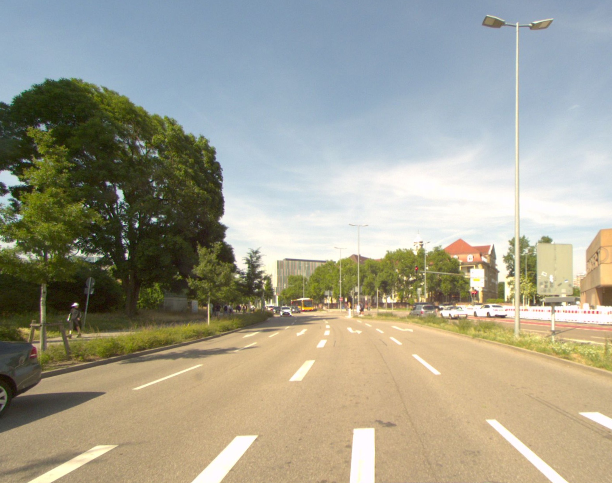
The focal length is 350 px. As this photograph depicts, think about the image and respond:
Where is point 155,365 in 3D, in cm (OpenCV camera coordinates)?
(-446, 381, 1118)

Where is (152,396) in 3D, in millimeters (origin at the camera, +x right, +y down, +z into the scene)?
(-2937, 3044, 7082)

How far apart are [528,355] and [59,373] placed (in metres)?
12.3

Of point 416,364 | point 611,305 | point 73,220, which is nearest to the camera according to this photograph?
point 416,364

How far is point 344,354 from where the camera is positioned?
37.3 ft

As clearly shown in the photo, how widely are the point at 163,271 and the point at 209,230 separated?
200 inches

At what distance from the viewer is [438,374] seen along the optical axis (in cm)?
734

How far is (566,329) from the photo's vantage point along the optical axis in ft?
59.4

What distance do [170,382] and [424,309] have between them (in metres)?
27.7

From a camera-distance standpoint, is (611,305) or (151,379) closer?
(151,379)

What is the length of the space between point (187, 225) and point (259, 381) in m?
24.8

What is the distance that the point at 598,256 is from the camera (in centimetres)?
2856

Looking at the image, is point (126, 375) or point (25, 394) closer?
point (25, 394)

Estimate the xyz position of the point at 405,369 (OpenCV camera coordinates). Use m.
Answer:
(2.48, 3.17, 8.17)

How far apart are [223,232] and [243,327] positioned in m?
10.2

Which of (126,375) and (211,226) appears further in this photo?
(211,226)

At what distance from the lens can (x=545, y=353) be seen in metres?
8.28

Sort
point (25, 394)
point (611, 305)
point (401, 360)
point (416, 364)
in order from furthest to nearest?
point (611, 305) > point (401, 360) > point (416, 364) > point (25, 394)

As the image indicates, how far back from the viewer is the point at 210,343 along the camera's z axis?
17802 mm

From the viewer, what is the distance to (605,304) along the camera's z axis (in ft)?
90.9

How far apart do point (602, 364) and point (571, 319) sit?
75.7 feet

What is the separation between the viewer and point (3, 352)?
20.5 feet

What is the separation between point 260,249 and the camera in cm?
3401
